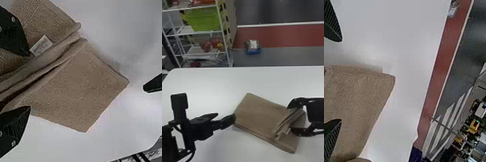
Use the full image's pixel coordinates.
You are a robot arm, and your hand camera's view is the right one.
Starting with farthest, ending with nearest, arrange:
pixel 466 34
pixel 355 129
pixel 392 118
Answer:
1. pixel 466 34
2. pixel 392 118
3. pixel 355 129

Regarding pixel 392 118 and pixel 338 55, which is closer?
pixel 338 55

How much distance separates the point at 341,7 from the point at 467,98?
6181 millimetres

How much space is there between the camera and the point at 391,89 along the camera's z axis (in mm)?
351

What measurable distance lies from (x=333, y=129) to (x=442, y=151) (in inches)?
300.52

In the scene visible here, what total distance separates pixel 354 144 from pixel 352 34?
25.2cm

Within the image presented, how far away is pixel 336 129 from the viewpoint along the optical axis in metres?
0.184

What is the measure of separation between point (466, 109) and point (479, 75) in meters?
1.822

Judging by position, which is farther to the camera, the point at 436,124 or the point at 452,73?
the point at 436,124

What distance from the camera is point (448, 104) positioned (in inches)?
164.27

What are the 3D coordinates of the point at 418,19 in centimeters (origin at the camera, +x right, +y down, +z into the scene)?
(3.2, -15.1, 35.6)

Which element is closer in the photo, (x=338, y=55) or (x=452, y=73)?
(x=338, y=55)

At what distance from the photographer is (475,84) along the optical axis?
5.843 meters

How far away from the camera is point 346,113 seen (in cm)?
28.5

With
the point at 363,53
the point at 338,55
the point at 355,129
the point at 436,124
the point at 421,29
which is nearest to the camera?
the point at 338,55

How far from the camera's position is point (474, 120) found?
7.717m

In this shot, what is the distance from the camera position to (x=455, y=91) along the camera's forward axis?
13.470 feet

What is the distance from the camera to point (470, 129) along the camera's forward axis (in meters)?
7.667

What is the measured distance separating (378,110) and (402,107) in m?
0.157

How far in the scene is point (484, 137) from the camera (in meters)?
9.154

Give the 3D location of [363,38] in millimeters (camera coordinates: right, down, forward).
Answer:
(-76, -79, 265)

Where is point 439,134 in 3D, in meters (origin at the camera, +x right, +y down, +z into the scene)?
(1.181, 1.835, 5.021)

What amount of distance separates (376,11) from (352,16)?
5.1 cm
